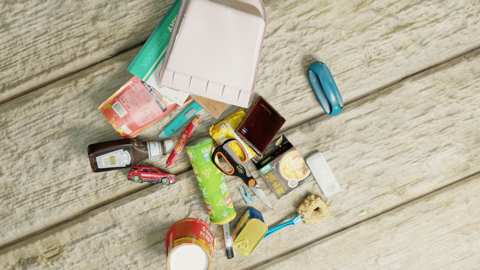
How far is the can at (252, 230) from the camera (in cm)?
90.0
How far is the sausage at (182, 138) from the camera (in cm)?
84.9
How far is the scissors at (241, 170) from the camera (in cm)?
86.0
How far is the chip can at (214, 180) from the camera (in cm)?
87.0
